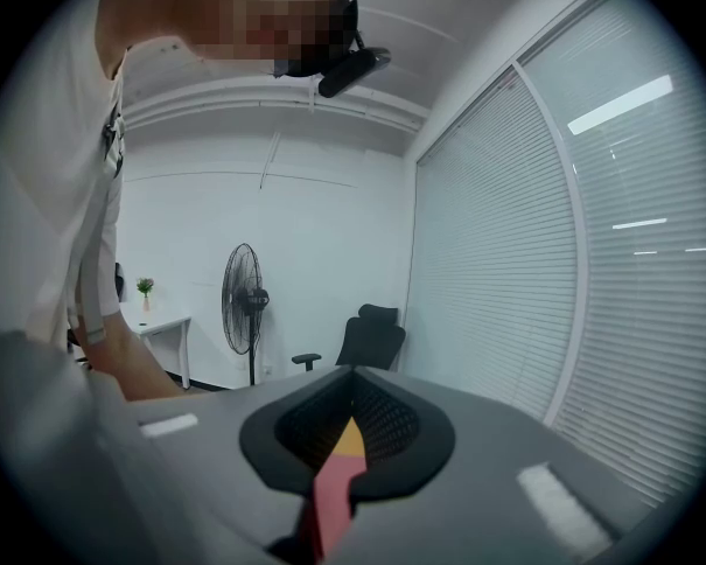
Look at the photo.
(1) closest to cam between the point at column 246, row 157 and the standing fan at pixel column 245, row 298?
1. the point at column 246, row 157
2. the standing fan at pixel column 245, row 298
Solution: 2. the standing fan at pixel column 245, row 298
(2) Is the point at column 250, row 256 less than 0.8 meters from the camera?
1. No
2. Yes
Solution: 1. No
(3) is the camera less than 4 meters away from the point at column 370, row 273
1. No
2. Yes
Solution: 2. Yes
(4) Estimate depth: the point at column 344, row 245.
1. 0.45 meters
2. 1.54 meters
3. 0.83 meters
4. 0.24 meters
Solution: 2. 1.54 meters
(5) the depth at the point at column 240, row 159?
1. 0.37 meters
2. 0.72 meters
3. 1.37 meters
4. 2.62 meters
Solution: 3. 1.37 meters
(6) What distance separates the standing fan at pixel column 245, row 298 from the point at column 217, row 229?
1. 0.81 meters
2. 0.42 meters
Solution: 1. 0.81 meters
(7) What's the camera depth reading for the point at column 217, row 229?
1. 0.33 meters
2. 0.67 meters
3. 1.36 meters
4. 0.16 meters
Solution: 3. 1.36 meters
